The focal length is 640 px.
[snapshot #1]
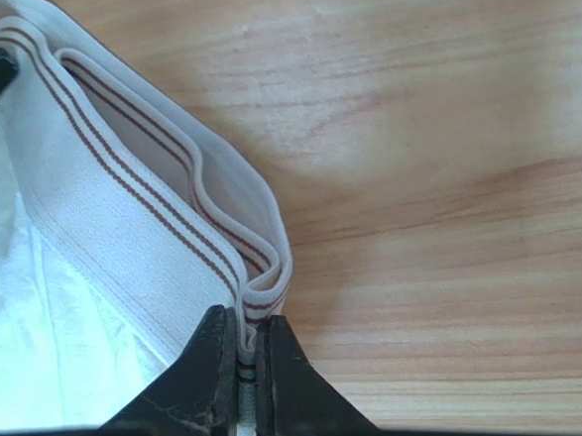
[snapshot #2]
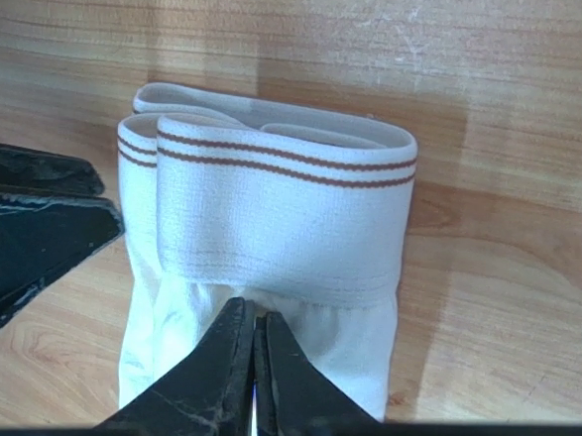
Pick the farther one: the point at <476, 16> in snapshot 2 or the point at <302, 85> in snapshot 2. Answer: point at <302, 85> in snapshot 2
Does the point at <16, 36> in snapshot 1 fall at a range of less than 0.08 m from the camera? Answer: no
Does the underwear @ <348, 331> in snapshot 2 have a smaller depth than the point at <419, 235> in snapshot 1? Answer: yes
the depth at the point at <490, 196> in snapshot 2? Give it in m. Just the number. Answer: 0.150
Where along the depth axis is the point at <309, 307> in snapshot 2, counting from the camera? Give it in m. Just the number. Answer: 0.142
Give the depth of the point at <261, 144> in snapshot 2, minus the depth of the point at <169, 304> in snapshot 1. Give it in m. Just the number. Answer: -0.028
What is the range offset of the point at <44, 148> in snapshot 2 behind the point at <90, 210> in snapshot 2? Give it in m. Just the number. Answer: 0.044
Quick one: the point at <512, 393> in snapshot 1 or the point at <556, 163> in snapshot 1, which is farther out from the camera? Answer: point at <512, 393> in snapshot 1
